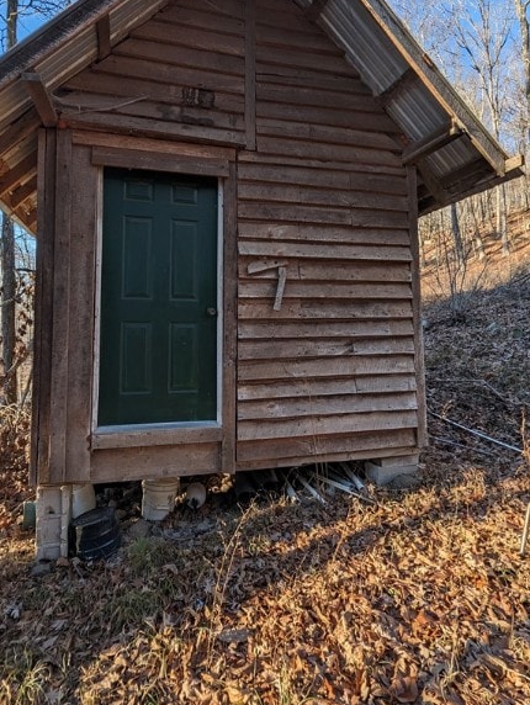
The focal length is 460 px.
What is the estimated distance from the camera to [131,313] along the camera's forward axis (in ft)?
12.4

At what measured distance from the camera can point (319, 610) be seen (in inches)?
113

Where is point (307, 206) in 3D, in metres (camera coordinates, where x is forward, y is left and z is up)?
(4.28, -0.39, 1.38)

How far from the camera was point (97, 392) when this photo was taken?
3682mm

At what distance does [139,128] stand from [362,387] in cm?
305

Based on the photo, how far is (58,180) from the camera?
11.3ft

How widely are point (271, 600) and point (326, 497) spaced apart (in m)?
1.52

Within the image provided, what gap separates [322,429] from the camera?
14.4 ft

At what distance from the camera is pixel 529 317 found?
1003 cm

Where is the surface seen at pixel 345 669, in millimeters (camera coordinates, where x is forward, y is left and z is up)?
(2464, -387, -1543)

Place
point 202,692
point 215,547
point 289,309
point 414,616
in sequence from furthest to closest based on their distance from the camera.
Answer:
1. point 289,309
2. point 215,547
3. point 414,616
4. point 202,692

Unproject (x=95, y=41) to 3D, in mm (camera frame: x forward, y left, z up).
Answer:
(3305, 1311, 2409)

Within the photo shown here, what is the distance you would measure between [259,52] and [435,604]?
14.6 ft

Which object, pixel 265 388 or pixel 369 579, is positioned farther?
pixel 265 388

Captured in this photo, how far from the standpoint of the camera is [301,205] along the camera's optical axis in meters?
4.26

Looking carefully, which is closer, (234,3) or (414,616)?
(414,616)

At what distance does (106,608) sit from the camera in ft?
9.75

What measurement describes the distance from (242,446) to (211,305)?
1260 mm

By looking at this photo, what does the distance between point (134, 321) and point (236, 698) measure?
257 centimetres

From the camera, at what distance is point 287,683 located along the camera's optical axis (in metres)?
2.34

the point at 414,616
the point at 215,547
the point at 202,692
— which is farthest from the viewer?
the point at 215,547

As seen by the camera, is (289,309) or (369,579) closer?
(369,579)

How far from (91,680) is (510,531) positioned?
2887mm
